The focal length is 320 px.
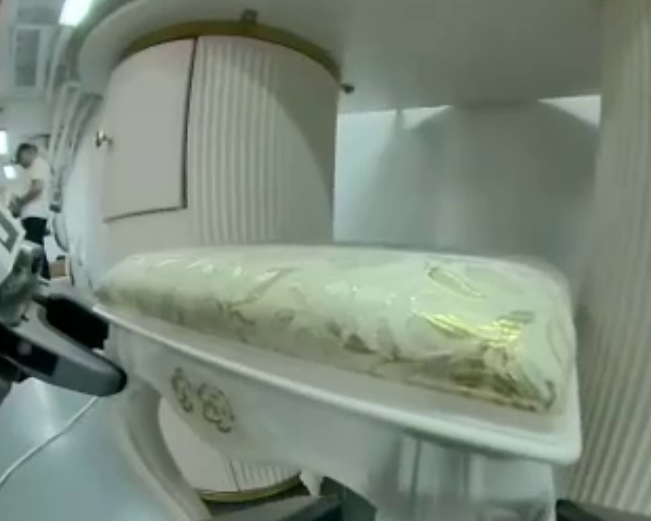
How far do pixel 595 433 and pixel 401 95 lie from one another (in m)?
0.678

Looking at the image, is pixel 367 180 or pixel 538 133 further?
pixel 367 180

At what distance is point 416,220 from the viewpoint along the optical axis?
2.449ft

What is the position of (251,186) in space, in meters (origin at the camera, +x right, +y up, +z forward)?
(-0.100, 0.099, 0.458)

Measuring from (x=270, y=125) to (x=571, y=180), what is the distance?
52.3 cm

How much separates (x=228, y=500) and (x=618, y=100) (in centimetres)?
73.9

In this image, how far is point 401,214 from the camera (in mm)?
776

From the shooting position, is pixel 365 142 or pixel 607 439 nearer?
pixel 607 439

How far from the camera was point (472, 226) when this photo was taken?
25.33 inches

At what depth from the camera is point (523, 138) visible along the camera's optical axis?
56.2 cm

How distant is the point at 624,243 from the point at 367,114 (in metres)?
0.757

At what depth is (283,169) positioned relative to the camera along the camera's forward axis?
1.576 feet

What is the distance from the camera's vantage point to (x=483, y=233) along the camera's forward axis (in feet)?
2.054

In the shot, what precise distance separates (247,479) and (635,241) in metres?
0.606

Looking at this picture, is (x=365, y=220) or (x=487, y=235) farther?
(x=365, y=220)

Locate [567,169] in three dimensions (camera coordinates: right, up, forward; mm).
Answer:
(435, 203, 500)

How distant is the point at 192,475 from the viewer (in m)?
0.471

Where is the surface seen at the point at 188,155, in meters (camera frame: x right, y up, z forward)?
(-0.176, 0.136, 0.428)

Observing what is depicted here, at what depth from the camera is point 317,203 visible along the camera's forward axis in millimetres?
533

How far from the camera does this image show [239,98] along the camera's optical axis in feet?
1.434

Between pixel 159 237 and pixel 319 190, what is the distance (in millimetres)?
241

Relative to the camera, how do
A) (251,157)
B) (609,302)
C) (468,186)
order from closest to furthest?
(609,302), (251,157), (468,186)

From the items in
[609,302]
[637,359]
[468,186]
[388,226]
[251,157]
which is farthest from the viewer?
[388,226]
